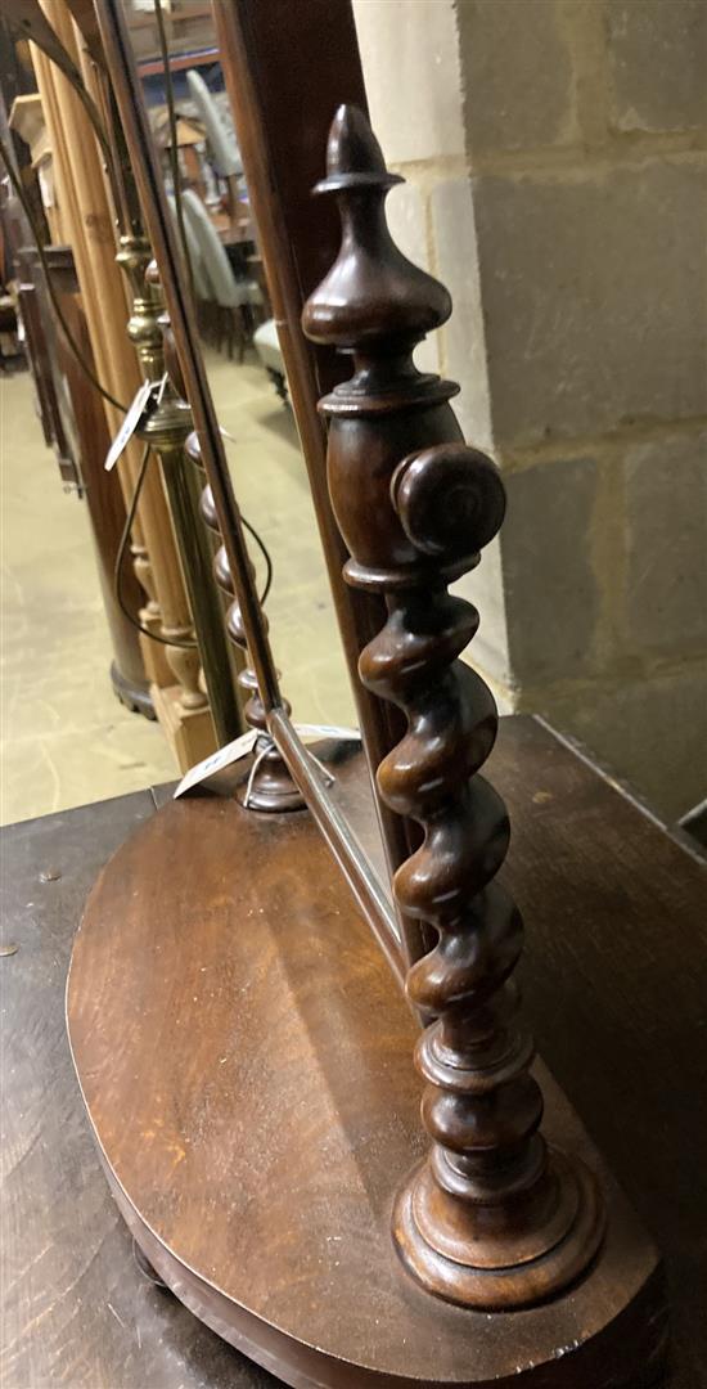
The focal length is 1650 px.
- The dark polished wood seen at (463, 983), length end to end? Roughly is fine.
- about 506 mm
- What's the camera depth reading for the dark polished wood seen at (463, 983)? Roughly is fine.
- about 704 mm
